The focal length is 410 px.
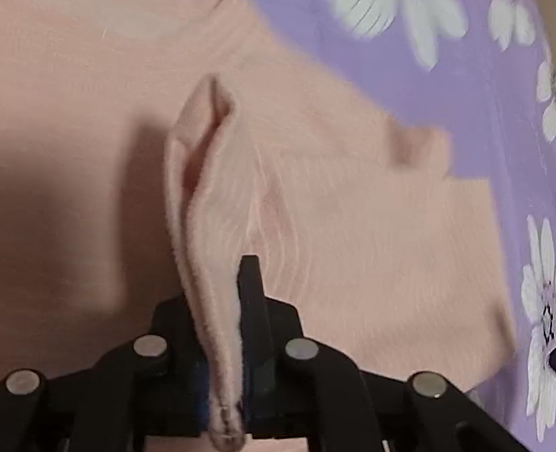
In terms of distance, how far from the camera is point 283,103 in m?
0.170

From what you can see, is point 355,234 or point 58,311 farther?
point 355,234

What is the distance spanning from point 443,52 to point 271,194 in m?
0.252

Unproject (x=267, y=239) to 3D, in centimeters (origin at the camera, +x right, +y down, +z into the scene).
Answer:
(-0.4, 0.5, 14.5)

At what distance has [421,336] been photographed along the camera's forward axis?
202 mm

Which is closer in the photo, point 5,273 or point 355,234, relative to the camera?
point 5,273

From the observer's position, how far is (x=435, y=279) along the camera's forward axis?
0.219 m

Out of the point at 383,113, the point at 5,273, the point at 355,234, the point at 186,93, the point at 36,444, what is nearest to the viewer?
the point at 36,444

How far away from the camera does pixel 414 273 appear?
204 millimetres

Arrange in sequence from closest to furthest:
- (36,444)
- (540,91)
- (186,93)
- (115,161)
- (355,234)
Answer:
(36,444) → (115,161) → (186,93) → (355,234) → (540,91)

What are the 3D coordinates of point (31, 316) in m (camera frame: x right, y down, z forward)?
(-0.065, 0.027, 0.095)

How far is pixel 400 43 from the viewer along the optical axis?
0.268 metres

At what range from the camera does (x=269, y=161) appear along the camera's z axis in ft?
0.498

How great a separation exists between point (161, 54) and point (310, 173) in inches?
2.92

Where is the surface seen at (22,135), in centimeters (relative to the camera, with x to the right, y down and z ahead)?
(-7.2, -2.4, 9.9)

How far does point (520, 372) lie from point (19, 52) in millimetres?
450

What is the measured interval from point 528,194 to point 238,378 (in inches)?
20.15

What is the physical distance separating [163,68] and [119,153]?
3.9 centimetres

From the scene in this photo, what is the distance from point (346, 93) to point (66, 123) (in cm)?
14.5

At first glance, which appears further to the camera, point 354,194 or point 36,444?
point 354,194

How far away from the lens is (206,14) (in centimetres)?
15.8

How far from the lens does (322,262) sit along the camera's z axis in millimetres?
160

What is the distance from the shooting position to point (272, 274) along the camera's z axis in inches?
5.66
